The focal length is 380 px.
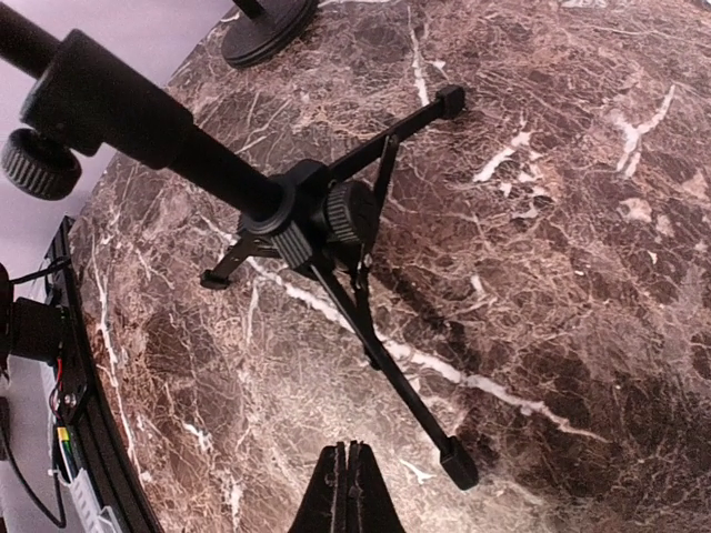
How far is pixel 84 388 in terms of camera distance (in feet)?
0.916

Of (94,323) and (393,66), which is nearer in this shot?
(393,66)

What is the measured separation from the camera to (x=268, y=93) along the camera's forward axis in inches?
11.03

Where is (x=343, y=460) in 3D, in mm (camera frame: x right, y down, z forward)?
(0, 46, 84)

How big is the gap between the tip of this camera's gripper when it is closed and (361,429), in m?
0.075

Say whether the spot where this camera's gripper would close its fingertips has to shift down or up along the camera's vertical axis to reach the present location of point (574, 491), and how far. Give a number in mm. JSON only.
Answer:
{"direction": "down", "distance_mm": 36}

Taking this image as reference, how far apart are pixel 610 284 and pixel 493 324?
5.4 cm

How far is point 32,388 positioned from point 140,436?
0.910 feet

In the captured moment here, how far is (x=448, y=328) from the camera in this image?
0.529 ft

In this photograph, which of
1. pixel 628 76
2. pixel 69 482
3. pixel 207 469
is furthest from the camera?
pixel 69 482

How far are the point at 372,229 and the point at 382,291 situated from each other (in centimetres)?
5.9

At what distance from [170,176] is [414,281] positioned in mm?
254

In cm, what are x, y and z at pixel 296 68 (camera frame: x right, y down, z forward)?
(-3.9, -15.9, 27.5)

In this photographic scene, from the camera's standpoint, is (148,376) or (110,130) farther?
(148,376)

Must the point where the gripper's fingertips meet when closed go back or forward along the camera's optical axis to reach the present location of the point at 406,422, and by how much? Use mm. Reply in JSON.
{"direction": "forward", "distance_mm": 63}

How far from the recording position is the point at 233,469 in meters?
0.191

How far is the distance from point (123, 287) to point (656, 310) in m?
0.373

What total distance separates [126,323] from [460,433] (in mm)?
273

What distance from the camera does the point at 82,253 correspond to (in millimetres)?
378

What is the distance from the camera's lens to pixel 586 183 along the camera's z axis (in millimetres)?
147

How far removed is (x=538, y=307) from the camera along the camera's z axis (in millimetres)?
145

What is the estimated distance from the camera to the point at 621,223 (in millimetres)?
135

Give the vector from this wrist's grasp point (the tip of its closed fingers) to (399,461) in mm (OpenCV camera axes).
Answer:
(24, 34, 58)

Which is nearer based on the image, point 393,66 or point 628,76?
point 628,76

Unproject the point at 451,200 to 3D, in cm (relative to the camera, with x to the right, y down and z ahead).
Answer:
(5.2, -3.2, 17.8)

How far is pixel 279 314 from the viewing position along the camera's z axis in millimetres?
208

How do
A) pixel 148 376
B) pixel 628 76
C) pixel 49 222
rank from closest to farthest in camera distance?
pixel 628 76, pixel 148 376, pixel 49 222
